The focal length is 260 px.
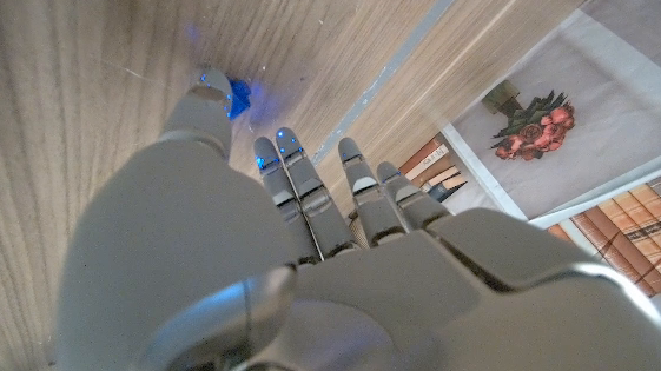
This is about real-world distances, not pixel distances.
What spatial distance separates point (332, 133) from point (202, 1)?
0.167 m

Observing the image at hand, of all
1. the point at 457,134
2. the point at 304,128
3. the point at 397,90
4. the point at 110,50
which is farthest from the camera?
the point at 457,134

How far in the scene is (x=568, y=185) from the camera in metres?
0.370

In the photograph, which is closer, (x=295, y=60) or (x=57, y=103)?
(x=57, y=103)

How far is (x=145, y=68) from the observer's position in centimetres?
11.8

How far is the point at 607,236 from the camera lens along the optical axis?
35.2 centimetres

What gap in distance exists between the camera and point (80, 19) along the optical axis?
9.2cm

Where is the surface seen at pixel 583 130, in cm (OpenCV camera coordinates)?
(31.6, -6.4, 35.8)

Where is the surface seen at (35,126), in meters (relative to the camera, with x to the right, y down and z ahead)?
(-0.135, -0.025, 0.109)

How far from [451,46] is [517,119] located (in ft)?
0.685

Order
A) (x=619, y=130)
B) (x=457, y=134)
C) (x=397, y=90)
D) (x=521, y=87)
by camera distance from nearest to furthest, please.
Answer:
(x=397, y=90), (x=619, y=130), (x=521, y=87), (x=457, y=134)

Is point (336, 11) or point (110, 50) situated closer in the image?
point (110, 50)

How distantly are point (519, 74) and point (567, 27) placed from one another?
0.064 metres

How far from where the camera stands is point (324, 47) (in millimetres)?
171

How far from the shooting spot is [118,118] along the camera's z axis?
0.128 m

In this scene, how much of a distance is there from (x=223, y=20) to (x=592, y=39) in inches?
17.39

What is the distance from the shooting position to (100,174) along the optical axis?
148 mm

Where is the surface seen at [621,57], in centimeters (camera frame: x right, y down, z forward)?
(33.5, -13.7, 33.4)

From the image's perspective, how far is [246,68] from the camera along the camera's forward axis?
5.89 inches

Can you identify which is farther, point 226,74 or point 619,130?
point 619,130

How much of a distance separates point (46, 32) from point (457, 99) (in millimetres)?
416

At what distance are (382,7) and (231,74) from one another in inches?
4.09

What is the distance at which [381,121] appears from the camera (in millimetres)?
306
